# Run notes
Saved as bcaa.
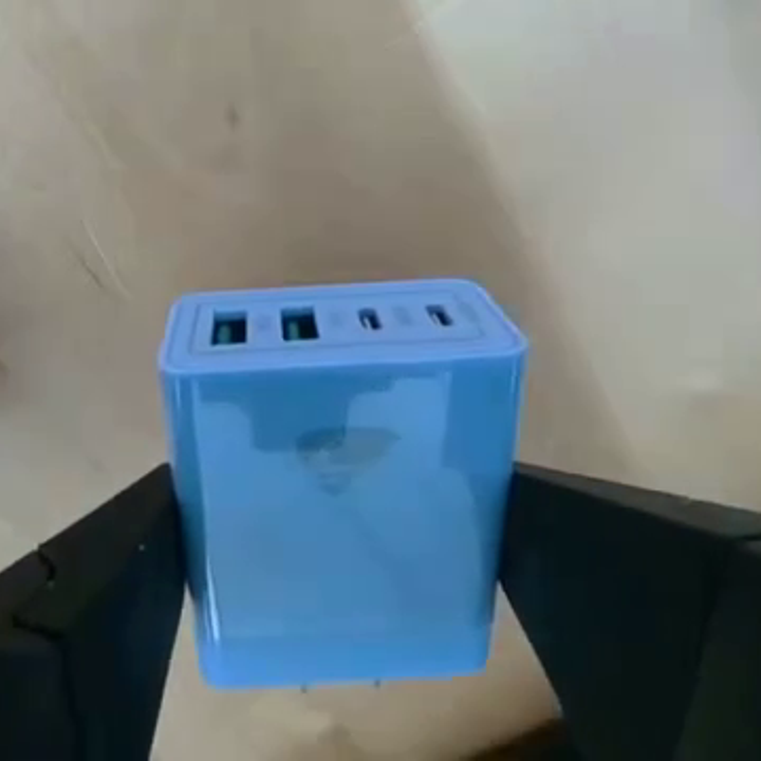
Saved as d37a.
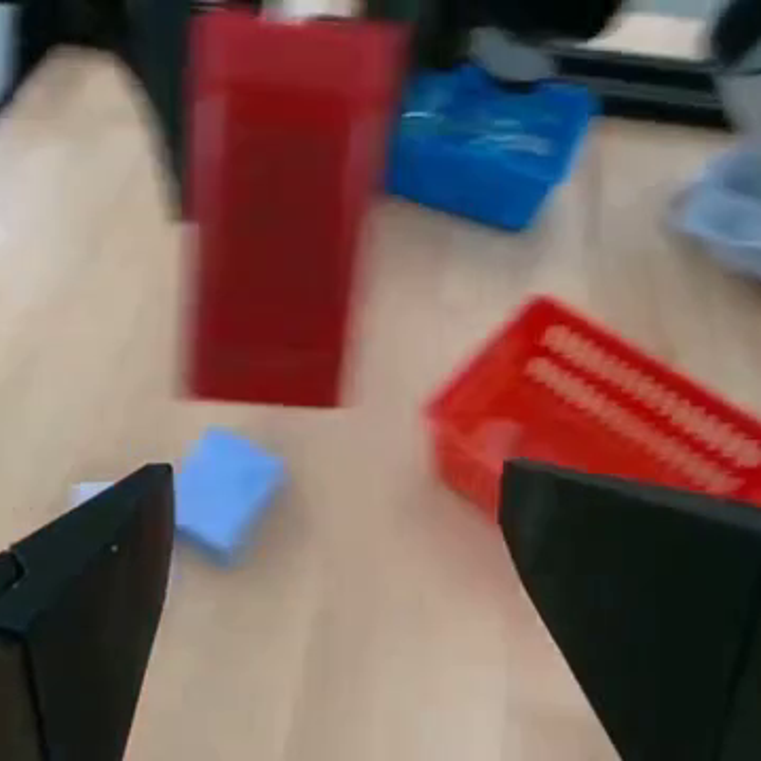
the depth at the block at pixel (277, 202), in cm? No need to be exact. 10 centimeters
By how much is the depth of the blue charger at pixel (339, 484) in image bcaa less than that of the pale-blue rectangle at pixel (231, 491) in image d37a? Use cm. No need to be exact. 25 centimeters
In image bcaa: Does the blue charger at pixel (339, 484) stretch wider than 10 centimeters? no
